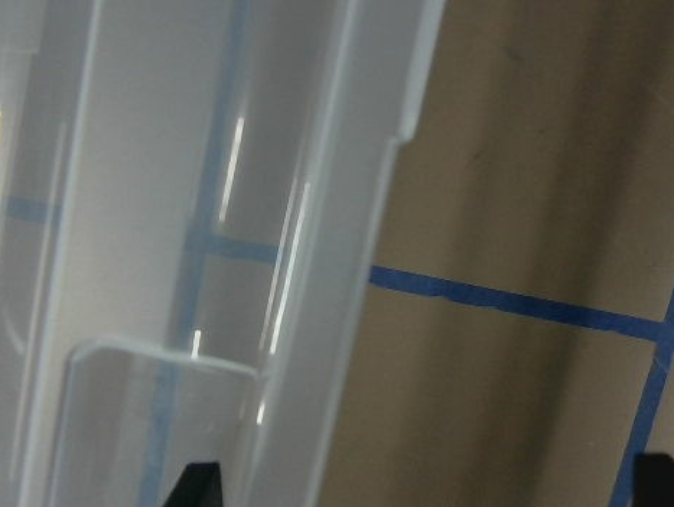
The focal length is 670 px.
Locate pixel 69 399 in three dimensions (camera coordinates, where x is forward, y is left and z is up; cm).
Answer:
(34.3, 13.2, -7.2)

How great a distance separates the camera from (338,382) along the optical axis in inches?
13.28

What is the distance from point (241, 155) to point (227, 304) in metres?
0.072

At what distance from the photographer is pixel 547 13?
0.297 meters

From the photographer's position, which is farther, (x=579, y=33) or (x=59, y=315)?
(x=59, y=315)

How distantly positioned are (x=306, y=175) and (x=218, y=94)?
5.4 cm

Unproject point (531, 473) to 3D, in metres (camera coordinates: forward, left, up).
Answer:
(0.345, -0.101, -0.113)

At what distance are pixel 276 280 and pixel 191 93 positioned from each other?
0.096m

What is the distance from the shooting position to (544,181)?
313 mm

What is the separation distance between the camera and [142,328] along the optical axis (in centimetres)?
33.4

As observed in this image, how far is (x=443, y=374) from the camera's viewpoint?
13.20 inches

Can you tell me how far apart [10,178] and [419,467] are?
24.3cm

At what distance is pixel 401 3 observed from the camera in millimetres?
298

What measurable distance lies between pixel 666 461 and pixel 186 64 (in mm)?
253

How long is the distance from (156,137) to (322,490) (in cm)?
19.4

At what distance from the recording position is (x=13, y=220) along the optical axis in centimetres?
32.4

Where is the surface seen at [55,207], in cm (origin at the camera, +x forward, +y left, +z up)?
(32.3, 13.2, 2.2)

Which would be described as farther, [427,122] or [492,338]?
[492,338]

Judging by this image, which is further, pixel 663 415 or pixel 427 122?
pixel 663 415

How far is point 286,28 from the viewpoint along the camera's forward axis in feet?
0.991

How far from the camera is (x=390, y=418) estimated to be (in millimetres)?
341
